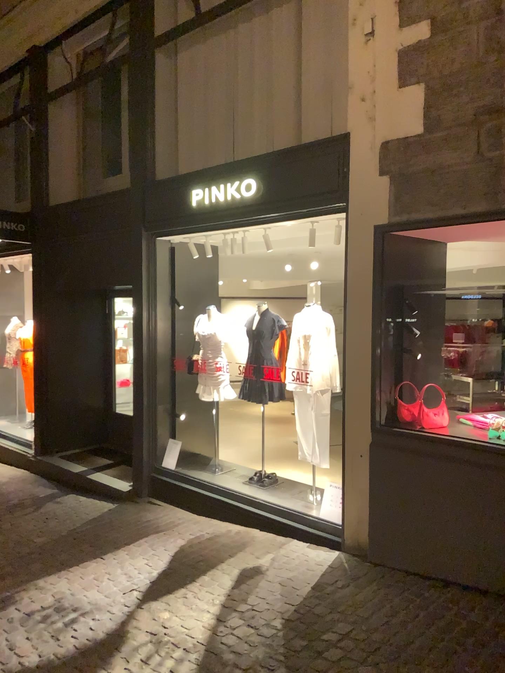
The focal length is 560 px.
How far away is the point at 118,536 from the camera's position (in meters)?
4.78

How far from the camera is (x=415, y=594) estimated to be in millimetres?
3404

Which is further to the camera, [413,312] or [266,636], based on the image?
[413,312]

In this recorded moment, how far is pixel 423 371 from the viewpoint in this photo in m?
4.26

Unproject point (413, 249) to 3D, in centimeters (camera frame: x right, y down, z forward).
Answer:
(125, -61, 434)

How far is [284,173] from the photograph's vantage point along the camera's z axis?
4512mm

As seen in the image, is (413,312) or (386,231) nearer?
(386,231)

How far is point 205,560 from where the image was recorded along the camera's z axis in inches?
164

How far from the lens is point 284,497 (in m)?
4.96

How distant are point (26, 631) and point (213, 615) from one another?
1.11 meters

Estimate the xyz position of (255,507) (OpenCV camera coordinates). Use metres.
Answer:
(0.03, 1.57, 4.94)

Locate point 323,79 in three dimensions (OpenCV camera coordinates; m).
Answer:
(0.54, -1.89, 4.23)

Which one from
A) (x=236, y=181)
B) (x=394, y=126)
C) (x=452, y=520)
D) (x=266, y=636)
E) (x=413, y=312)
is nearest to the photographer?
(x=266, y=636)

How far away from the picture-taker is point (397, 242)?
420cm

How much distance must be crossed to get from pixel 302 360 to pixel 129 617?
232 centimetres

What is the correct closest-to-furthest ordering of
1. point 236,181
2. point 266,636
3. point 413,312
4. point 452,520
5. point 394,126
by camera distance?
1. point 266,636
2. point 452,520
3. point 394,126
4. point 413,312
5. point 236,181

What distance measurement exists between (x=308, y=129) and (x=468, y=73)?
4.19 feet

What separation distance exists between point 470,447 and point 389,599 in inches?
41.3

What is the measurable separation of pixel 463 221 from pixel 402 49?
48.4 inches

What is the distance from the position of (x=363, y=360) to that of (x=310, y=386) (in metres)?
0.62

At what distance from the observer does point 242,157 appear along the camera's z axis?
4.83 m

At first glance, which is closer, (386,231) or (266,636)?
(266,636)

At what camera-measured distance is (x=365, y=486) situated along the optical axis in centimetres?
402
